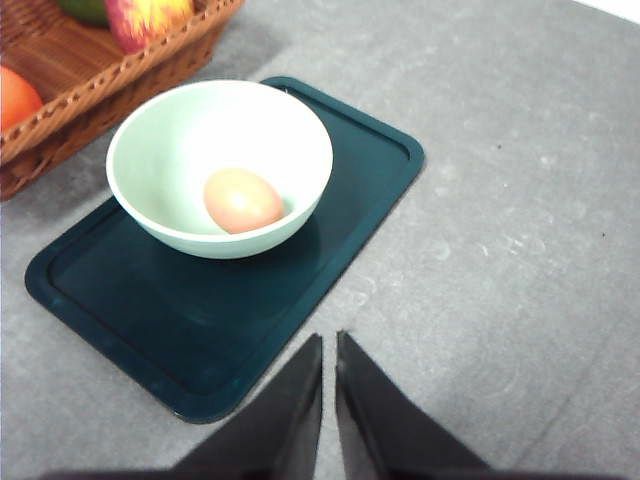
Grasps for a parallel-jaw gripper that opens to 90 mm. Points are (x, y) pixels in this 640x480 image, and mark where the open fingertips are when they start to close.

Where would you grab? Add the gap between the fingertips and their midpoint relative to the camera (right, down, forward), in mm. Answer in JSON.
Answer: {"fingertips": [[103, 202], [225, 186]], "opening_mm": 75, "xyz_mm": [-105, -29, 291]}

